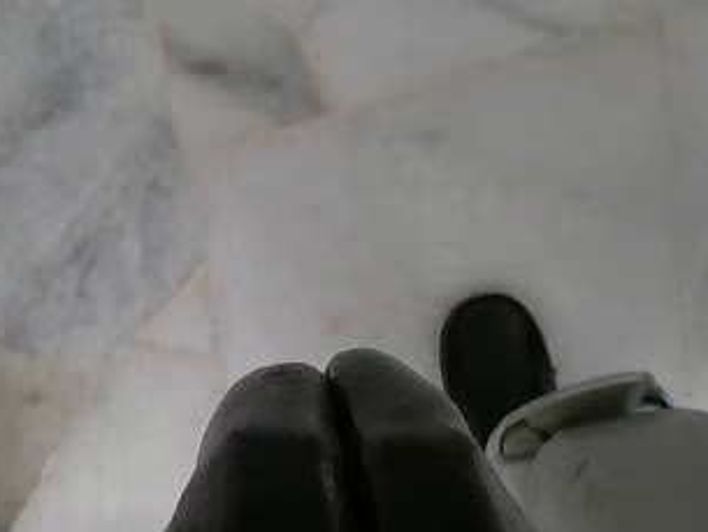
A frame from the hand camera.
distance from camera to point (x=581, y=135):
65.0 centimeters
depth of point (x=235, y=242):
67.1 centimeters
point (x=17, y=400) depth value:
69.2 centimeters
